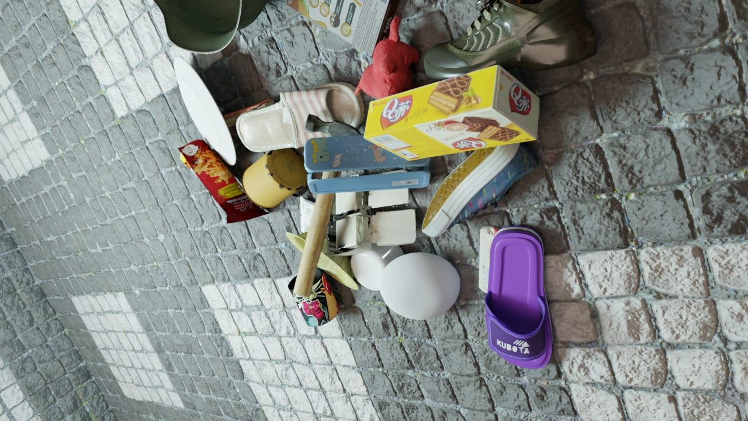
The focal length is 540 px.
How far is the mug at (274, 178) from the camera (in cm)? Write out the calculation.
Opposite edges: (247, 195), (301, 158)
True size across the line of sight: about 13.3 cm
Size in pixels = sqrt((301 - 247)^2 + (195 - 158)^2) = 65 px
Depth = focal length * true size / size in pixels = 540 * 13.3 / 65 = 110.5 cm
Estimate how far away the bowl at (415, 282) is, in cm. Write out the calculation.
Opposite edges: (379, 285), (460, 285)
True size across the line of sight: about 14.7 cm
Size in pixels = 460 - 379 = 81 px
Depth = focal length * true size / size in pixels = 540 * 14.7 / 81 = 98.0 cm
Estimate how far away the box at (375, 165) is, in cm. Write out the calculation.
Opposite edges: (304, 166), (429, 159)
True size across the line of sight: about 21.2 cm
Size in pixels = sqrt((429 - 304)^2 + (166 - 159)^2) = 125 px
Depth = focal length * true size / size in pixels = 540 * 21.2 / 125 = 91.6 cm
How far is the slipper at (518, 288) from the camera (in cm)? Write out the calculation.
Opposite edges: (509, 225), (524, 367)
True size across the line of sight: about 23.2 cm
Size in pixels = sqrt((524 - 509)^2 + (367 - 225)^2) = 143 px
Depth = focal length * true size / size in pixels = 540 * 23.2 / 143 = 87.6 cm
